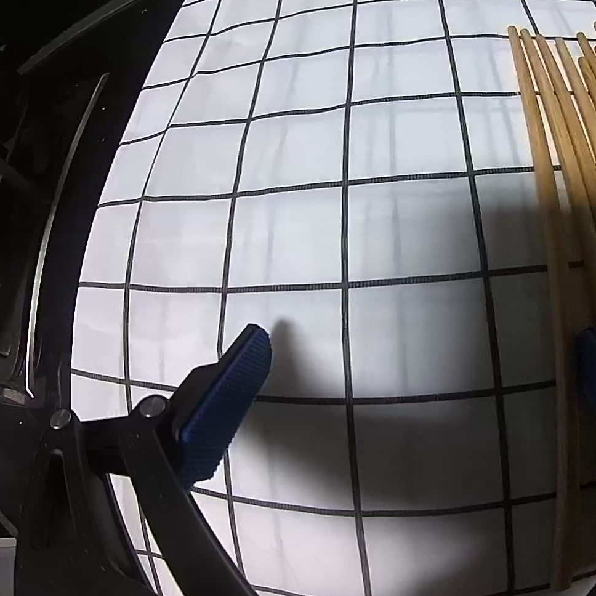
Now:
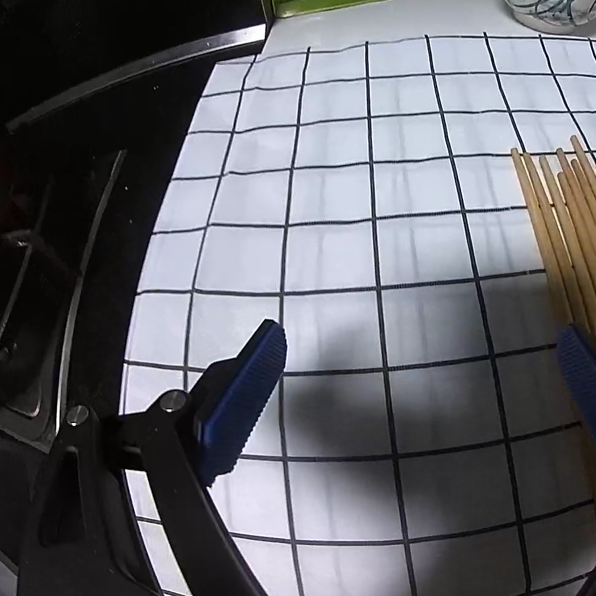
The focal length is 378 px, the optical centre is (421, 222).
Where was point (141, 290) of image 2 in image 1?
[98, 207]
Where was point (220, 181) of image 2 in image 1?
[187, 83]
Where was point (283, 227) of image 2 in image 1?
[245, 121]
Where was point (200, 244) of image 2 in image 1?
[157, 149]
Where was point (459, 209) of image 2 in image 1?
[453, 91]
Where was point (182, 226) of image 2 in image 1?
[144, 133]
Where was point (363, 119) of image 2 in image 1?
[348, 6]
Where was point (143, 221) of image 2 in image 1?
[112, 137]
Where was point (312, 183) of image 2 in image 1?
[283, 72]
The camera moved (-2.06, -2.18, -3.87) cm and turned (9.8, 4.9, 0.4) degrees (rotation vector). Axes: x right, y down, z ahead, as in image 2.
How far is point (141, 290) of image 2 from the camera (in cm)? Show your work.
Match in image 1: (98, 207)
Lens distortion: too large to triangulate
Depth ≈ 16.0 cm
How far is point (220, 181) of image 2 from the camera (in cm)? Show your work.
Match in image 1: (187, 83)
Lens distortion: too large to triangulate
Depth ≈ 20.5 cm
